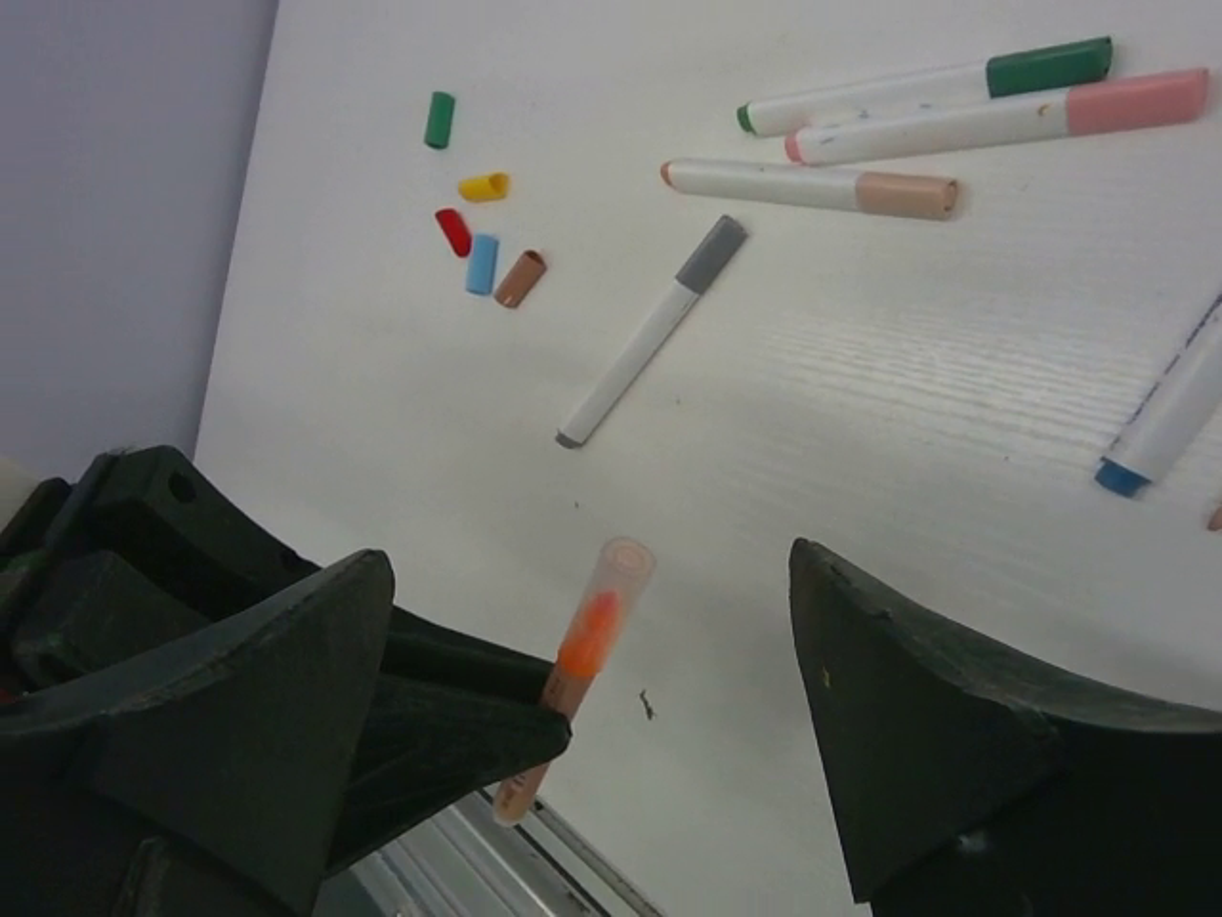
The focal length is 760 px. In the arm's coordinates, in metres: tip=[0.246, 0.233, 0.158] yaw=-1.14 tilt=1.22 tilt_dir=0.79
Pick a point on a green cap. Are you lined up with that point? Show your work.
Green cap: at (1083, 62)
Where the gripper would land if lowered vertically: (887, 578)
Gap right in the image ≈ 0.076 m
Gap up in the image ≈ 0.137 m
Image right, in the arm's axes = (cos(yaw), sin(yaw)) = (cos(-1.14), sin(-1.14)) = (0.418, -0.909)
Image up, in the arm's axes = (-sin(yaw), cos(yaw)) = (0.909, 0.418)
Move = gap right * image right + gap up * image up = 0.076 * (0.418, -0.909) + 0.137 * (0.909, 0.418) = (0.156, -0.012) m
New position = tip + move = (0.246, 0.233) + (0.156, -0.012) = (0.402, 0.221) m
Length of the move = sqrt(0.156^2 + (-0.012)^2) = 0.156 m
Lined up (within 0.02 m)? 0.156 >= 0.02, so no
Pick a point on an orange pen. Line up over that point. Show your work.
Orange pen: at (621, 574)
Where the gripper would land if lowered vertically: (887, 578)
Gap right in the image ≈ -0.024 m
Gap up in the image ≈ -0.001 m
Image right, in the arm's axes = (cos(yaw), sin(yaw)) = (cos(-1.14), sin(-1.14)) = (0.418, -0.909)
Image up, in the arm's axes = (-sin(yaw), cos(yaw)) = (0.909, 0.418)
Move = gap right * image right + gap up * image up = -0.024 * (0.418, -0.909) + (-0.001) * (0.909, 0.418) = (-0.011, 0.021) m
New position = tip + move = (0.246, 0.233) + (-0.011, 0.021) = (0.235, 0.254) m
Length of the move = sqrt((-0.011)^2 + 0.021^2) = 0.024 m
Lined up before the move (within 0.02 m)? 0.024 >= 0.02, so no
